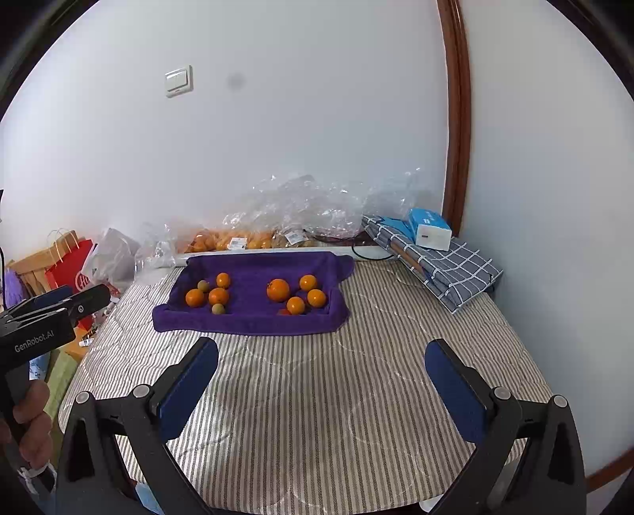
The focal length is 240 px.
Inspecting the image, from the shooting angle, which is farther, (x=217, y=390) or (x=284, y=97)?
(x=284, y=97)

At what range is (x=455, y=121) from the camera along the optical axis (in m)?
0.531

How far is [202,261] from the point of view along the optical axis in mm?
550

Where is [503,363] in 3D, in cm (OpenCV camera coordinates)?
(30.7, 15.9, 30.5)

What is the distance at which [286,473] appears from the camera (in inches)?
8.16

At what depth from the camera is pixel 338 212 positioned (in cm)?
63.7

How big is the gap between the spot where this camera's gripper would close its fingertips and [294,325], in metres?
0.266

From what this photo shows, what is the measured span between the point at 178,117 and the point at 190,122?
0.048m

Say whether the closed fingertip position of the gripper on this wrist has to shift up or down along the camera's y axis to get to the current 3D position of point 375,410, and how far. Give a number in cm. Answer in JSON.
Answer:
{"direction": "down", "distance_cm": 14.9}

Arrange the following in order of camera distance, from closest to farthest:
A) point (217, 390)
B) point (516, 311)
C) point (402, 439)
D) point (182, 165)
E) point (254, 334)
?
point (402, 439)
point (217, 390)
point (254, 334)
point (516, 311)
point (182, 165)

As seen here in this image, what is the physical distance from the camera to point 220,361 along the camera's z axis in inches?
13.78

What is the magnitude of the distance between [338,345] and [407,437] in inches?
7.20

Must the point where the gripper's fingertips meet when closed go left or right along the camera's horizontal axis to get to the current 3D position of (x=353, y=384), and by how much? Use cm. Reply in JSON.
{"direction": "right", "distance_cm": 4.4}

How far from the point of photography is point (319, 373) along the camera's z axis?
0.334 meters

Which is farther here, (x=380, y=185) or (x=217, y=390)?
(x=380, y=185)

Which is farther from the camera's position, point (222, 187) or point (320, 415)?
point (222, 187)

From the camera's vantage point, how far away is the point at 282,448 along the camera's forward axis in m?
0.236

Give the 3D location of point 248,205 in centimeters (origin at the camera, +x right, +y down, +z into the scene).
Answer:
(-20.8, -18.2, 66.2)

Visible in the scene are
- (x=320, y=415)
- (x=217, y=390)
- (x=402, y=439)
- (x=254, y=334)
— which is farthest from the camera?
(x=254, y=334)

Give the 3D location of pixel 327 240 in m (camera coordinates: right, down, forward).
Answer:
(0.015, -0.074, 0.638)

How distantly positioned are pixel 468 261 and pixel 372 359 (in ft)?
1.138

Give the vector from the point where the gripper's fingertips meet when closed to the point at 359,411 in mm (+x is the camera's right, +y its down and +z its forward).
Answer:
(49, 150, 150)

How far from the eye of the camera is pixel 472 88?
448 mm

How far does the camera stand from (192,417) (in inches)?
10.29

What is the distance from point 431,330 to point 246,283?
0.386 metres

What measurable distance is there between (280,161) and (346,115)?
0.222 m

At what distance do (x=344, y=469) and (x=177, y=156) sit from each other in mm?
806
